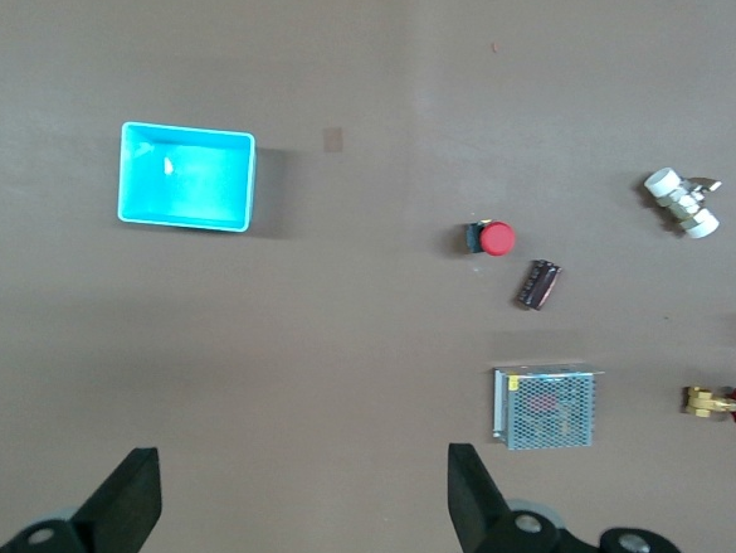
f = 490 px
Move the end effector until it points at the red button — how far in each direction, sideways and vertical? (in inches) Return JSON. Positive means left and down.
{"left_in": -7.5, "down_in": -2.6}

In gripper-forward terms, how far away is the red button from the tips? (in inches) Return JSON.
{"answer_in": 15.4}

